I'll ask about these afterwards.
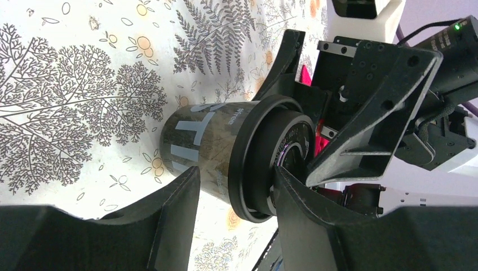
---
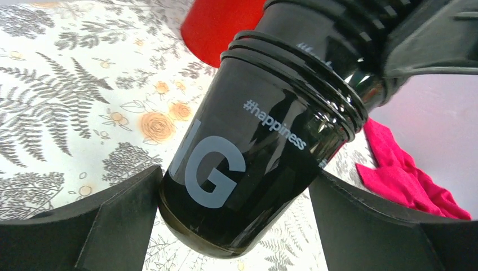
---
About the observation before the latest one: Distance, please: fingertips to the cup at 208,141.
About 29 mm
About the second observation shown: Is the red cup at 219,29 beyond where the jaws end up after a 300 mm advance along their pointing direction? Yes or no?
No
